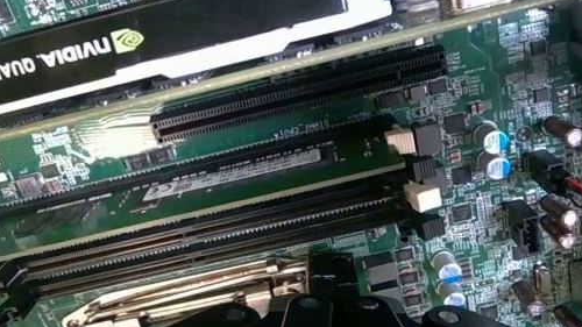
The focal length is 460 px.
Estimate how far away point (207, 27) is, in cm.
6.8
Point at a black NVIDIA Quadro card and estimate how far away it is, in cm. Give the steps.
Pixel: (243, 20)
Edge pixels: (140, 3), (157, 74)
Apparent span = √((157 − 140)² + (74 − 3)²) = 73 px
Physical span ≈ 1.1 cm
Distance from the camera = focal length × physical span ÷ apparent span = 460 × 1.1 ÷ 73 = 6.9 cm
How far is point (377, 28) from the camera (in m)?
0.071
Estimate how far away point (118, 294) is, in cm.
16.5
